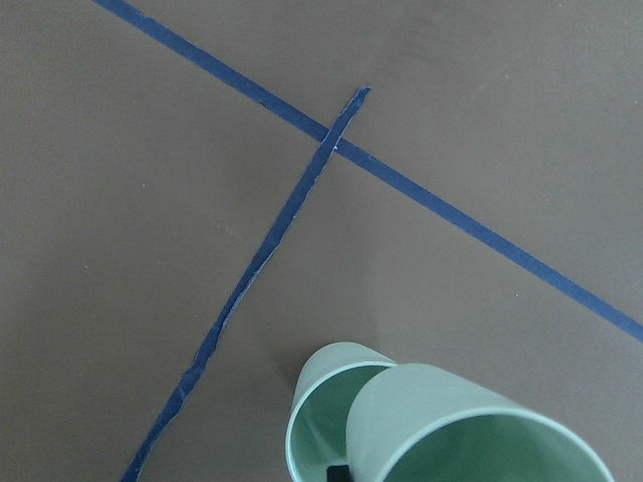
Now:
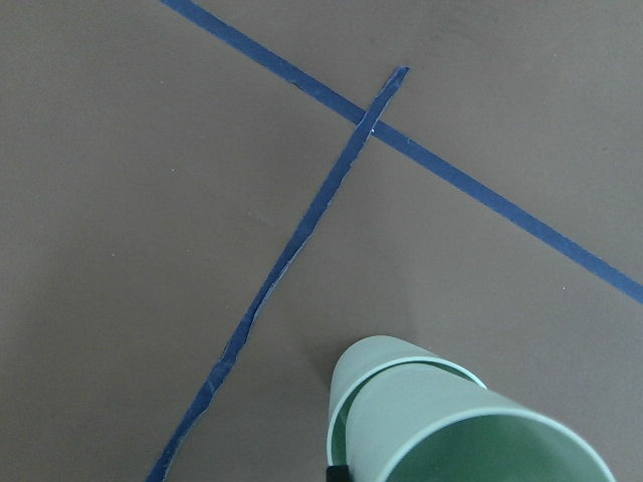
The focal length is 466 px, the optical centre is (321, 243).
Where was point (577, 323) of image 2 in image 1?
[530, 329]
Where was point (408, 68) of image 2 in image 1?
[369, 89]
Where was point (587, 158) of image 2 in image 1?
[537, 173]
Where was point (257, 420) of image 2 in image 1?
[226, 424]
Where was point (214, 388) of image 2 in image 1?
[184, 394]
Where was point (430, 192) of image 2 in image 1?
[390, 205]
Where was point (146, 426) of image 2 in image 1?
[118, 431]
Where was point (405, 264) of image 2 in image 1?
[367, 274]
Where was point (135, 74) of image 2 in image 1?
[107, 94]
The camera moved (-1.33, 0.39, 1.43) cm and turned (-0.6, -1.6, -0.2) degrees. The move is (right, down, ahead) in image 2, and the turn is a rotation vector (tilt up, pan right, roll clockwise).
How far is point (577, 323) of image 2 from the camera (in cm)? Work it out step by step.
In image 1: (530, 329)
Lens distortion: small
With the camera's turn undone = (530, 329) rotated by (0.6, 1.6, 0.2) degrees = (545, 326)
Disparity in x = 545 − 577 = -32 px
Pixels from centre = 545 − 321 = 224 px
Depth = (focal length × move right − pixels from centre × move ahead) / disparity = (466 × (-1.33) − 224 × 1.43) / (-32) = (-619.78 − 320.32) / (-32) = -940.1 / (-32) = 29.4 cm
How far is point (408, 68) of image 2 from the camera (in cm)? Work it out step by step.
In image 1: (369, 89)
Lens distortion: small
With the camera's turn undone = (369, 89) rotated by (0.6, 1.6, 0.2) degrees = (383, 83)
Disparity in x = 383 − 408 = -25 px
Pixels from centre = 383 − 321 = 62 px
Depth = (focal length × move right − pixels from centre × move ahead) / disparity = (466 × (-1.33) − 62 × 1.43) / (-25) = (-619.78 − 88.66) / (-25) = -708.44 / (-25) = 28.3 cm
